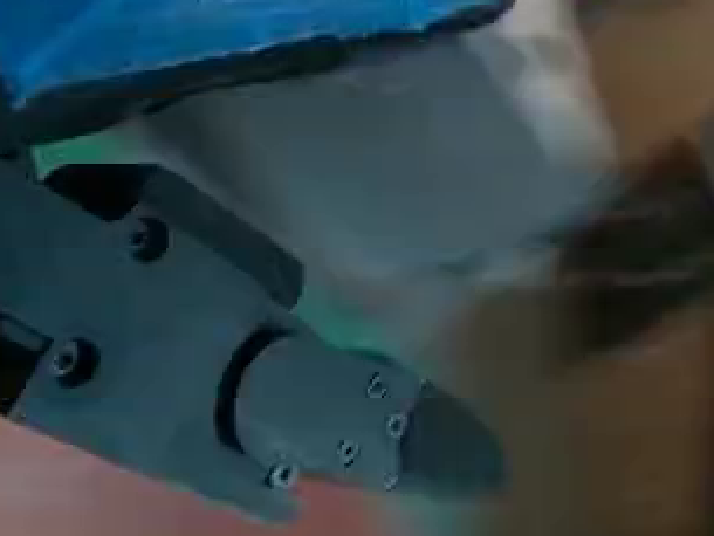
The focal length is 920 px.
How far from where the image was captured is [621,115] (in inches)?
125.33

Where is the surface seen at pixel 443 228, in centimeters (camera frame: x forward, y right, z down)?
(115.1, 11.0, -5.0)

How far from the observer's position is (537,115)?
1.050 m

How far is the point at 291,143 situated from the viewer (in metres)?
1.139

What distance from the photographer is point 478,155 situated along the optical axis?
109.0 cm

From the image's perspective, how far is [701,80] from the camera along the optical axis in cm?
302.1

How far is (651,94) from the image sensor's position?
10.243 feet

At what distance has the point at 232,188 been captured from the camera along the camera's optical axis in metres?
1.208

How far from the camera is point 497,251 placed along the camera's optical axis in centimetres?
115.1

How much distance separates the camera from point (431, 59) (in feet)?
3.421
